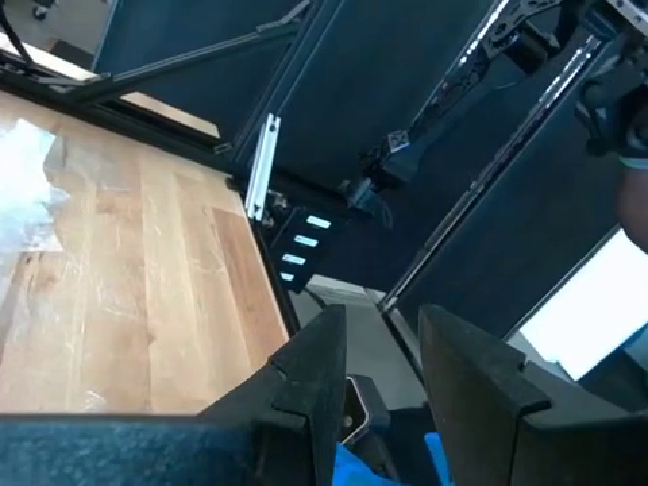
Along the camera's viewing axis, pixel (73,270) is 36 cm out.
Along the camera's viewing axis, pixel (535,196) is 191 cm out.
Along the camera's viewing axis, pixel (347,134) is 167 cm out.
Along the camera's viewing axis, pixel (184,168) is 60 cm out.
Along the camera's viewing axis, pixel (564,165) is 183 cm out.
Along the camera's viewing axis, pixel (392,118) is 166 cm out.
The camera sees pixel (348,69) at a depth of 152 cm.
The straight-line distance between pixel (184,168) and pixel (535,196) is 173 cm.
